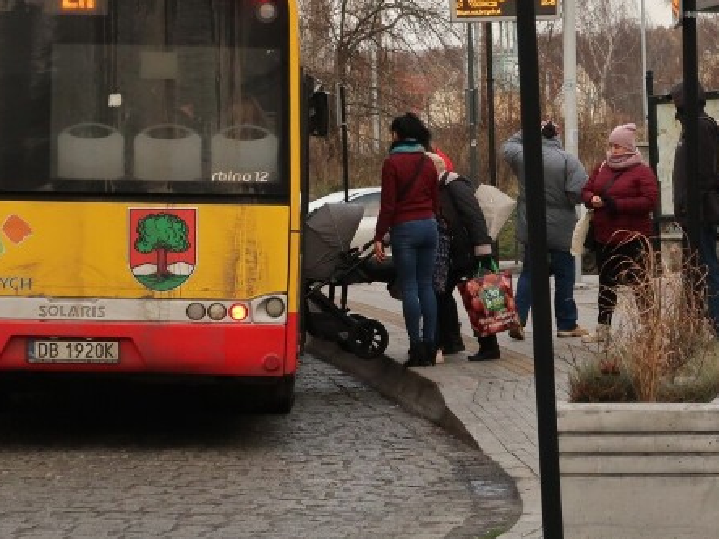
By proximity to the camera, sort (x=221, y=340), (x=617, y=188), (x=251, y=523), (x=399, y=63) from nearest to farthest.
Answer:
(x=251, y=523) → (x=221, y=340) → (x=617, y=188) → (x=399, y=63)

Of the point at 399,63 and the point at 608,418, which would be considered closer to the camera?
the point at 608,418

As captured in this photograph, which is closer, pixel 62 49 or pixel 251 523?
pixel 251 523

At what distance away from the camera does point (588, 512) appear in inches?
264

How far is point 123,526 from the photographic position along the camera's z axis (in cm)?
931

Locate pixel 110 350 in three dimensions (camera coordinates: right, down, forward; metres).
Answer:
(-1.40, 0.46, 11.96)

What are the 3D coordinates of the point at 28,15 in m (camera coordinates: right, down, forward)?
(-1.90, -1.46, 12.17)

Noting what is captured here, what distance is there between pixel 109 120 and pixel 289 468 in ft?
7.56

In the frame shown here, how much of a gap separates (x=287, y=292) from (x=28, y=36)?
2097 mm

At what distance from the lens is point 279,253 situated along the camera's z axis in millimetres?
12051

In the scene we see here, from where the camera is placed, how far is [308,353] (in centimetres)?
1968

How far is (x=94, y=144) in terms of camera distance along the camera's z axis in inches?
477

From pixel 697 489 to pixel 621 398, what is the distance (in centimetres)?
47

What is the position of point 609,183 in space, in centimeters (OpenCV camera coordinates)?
(187, -64, 1603)

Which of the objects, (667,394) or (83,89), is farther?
(83,89)

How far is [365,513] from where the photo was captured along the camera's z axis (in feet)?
31.9

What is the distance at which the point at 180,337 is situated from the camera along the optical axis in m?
11.9

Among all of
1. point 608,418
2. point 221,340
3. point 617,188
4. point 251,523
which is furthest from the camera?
point 617,188

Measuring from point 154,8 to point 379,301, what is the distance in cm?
1286

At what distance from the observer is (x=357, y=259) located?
52.2ft

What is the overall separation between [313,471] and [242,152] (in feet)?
6.49

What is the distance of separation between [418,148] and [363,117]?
35.4 metres

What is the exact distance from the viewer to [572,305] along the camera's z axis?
56.8 feet
